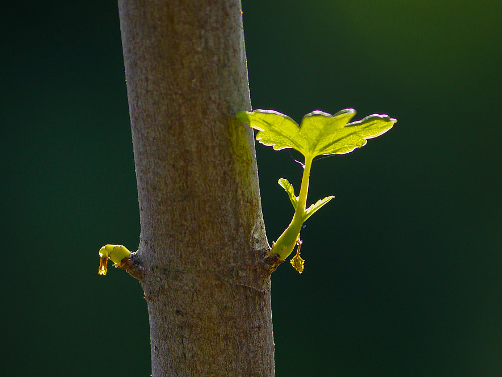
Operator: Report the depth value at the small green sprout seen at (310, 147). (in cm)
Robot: ~26.8cm.
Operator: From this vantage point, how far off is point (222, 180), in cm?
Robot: ~25.7cm.
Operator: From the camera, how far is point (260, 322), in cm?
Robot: ~26.5cm.
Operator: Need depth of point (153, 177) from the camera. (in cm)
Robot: ~25.8cm.
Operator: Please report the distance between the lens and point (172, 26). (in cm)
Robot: ~25.2cm.
